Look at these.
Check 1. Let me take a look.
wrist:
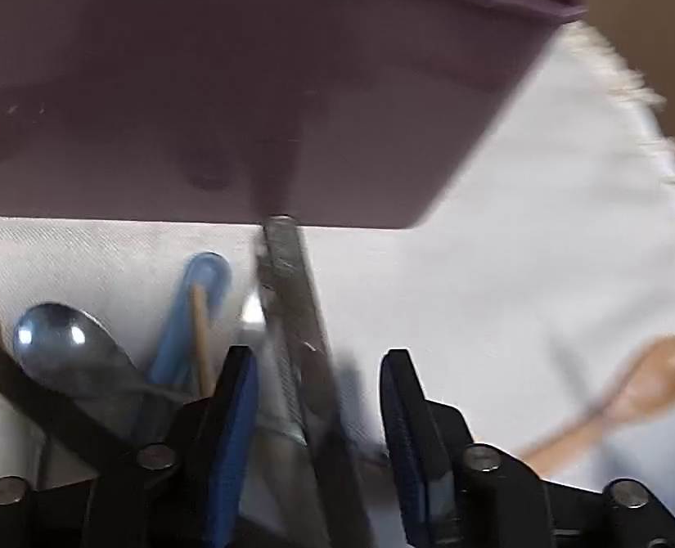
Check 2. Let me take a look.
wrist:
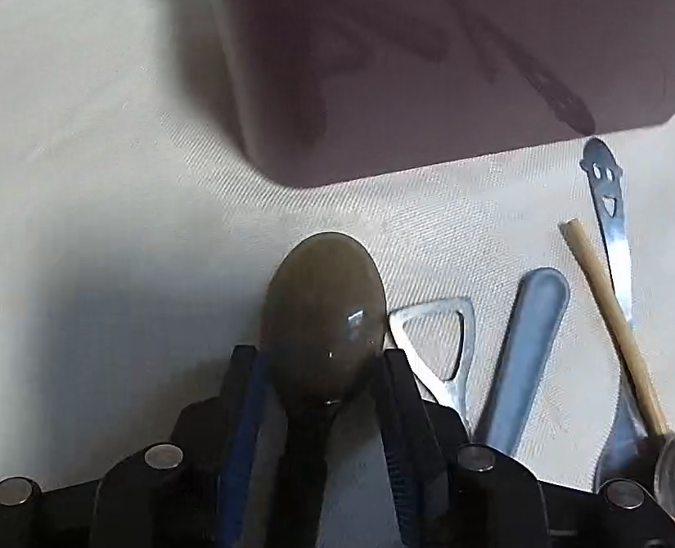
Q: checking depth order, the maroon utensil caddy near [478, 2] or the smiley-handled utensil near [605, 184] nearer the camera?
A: the maroon utensil caddy
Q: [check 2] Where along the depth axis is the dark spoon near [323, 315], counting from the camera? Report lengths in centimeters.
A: 12.2 cm
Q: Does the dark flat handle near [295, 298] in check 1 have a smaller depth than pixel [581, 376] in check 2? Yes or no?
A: no
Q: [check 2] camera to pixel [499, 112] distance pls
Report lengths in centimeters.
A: 13.0 cm
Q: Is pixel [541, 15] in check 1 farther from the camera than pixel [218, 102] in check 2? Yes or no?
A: no
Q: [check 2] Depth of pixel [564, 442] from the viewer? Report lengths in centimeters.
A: 12.5 cm
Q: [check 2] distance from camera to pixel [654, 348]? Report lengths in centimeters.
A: 13.6 cm
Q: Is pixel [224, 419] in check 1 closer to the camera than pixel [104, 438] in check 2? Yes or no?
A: yes
